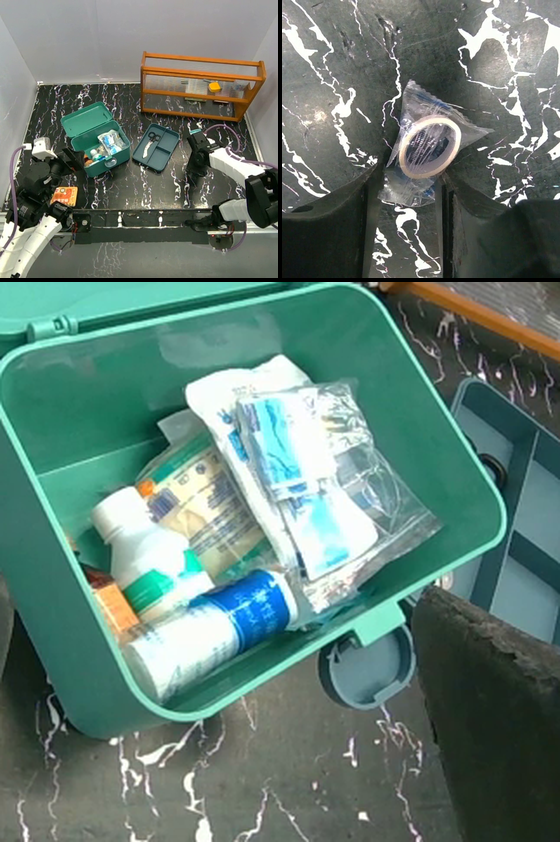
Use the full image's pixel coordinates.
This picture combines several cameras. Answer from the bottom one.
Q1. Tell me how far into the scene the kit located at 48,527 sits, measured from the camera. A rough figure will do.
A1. 24 cm

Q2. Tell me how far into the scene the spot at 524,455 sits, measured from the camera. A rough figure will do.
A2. 55 cm

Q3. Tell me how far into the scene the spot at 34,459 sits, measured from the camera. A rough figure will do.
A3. 35 cm

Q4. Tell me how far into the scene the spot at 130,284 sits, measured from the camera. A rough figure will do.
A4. 33 cm

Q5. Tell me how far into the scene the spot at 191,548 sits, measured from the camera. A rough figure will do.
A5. 36 cm

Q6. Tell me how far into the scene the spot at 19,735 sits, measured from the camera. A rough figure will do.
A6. 32 cm

